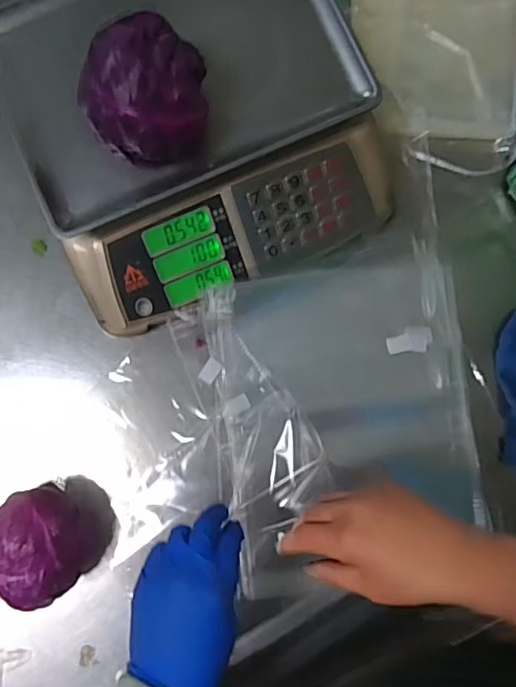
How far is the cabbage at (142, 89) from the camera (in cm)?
48.0
